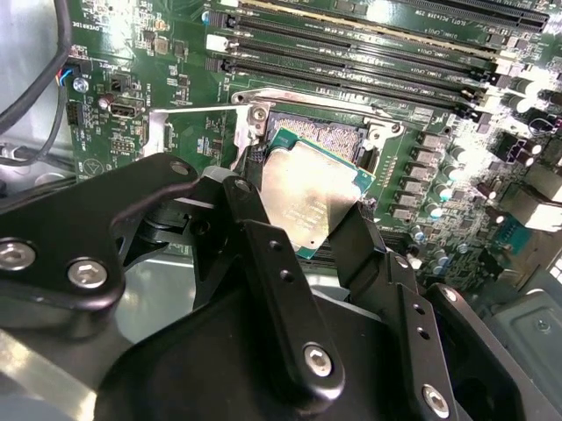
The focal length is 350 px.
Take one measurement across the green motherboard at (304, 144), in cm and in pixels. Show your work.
Real size ≈ 29.5 cm
Opposite edges: (73, 144), (556, 144)
Apparent size = 556 − 73 = 483 px
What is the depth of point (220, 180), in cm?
12.5
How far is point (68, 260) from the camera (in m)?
0.066
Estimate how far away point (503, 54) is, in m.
0.171
